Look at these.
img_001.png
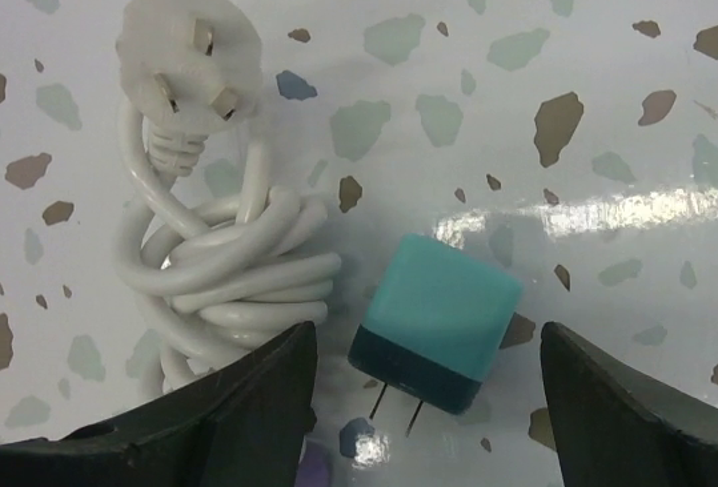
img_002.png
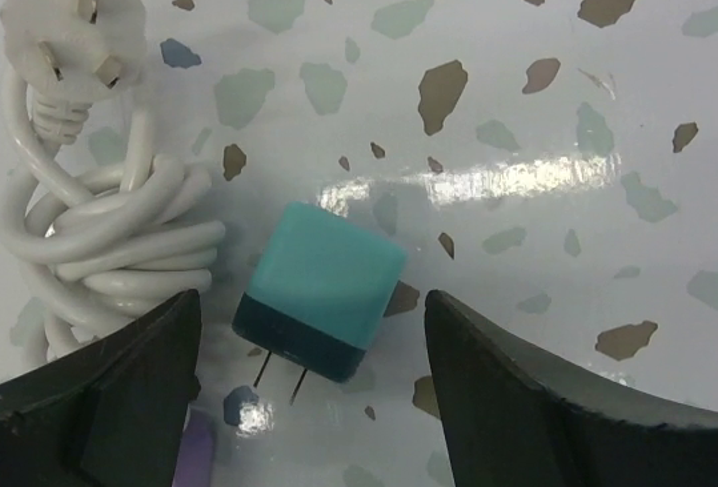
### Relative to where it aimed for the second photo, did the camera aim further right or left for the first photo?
Left

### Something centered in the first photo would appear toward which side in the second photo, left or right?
Left

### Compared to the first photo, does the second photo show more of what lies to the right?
Yes

